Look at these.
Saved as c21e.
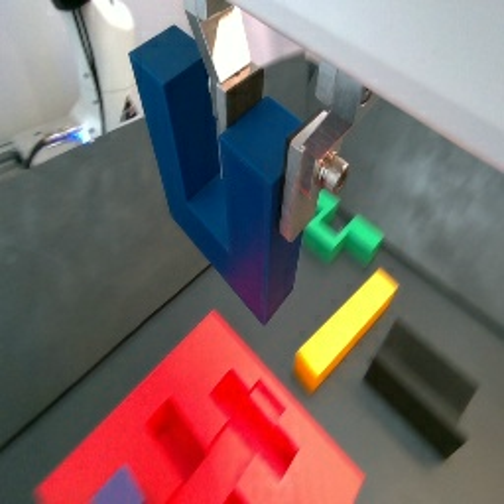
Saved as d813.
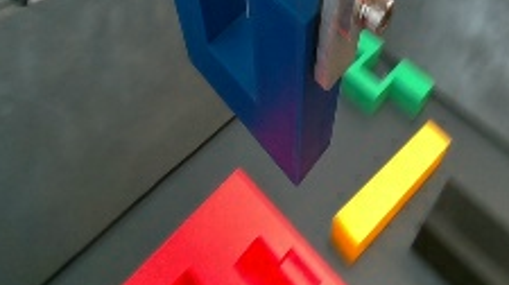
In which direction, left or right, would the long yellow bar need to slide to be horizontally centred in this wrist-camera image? Left.
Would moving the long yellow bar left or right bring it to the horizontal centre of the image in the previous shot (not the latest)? Left.
